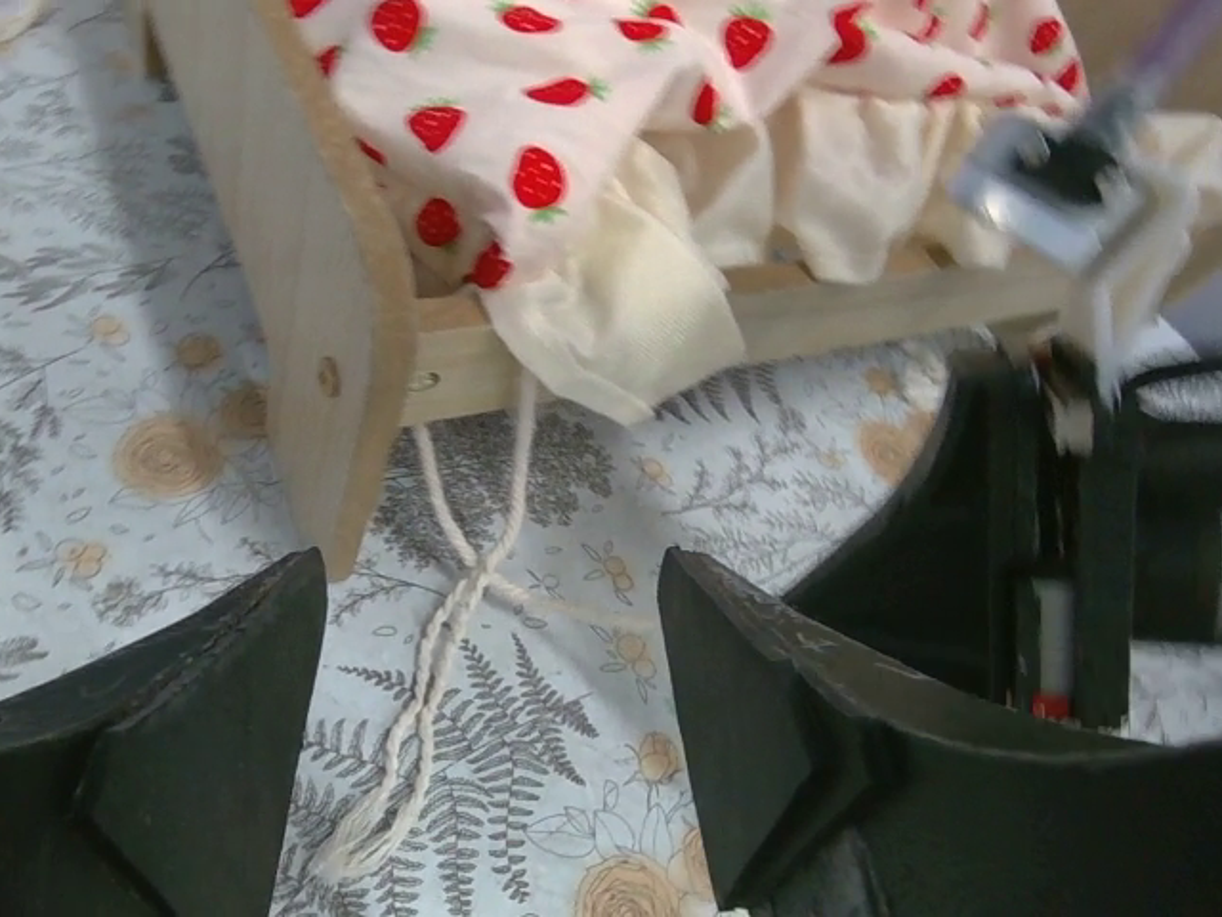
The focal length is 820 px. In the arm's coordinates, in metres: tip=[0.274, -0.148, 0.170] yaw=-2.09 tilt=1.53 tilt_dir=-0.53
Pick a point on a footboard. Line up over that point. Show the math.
Footboard: at (308, 218)
Going straight down, the gripper lands at: (368, 800)
Error right in the image ≈ -0.049 m
Error up in the image ≈ 0.120 m
Image right, in the arm's axes = (cos(yaw), sin(yaw)) = (cos(-2.09), sin(-2.09)) = (-0.496, -0.868)
Image up, in the arm's axes = (-sin(yaw), cos(yaw)) = (0.868, -0.496)
Move = error right × image right + error up × image up = -0.049 × (-0.496, -0.868) + 0.120 × (0.868, -0.496) = (0.128, -0.017) m
Target = tip + move = (0.274, -0.148) + (0.128, -0.017) = (0.402, -0.165) m
Distance to move = √(0.128² + (-0.017)²) = 0.129 m
Lined up before the move (within 0.02 m)? 0.129 ≥ 0.02, so no
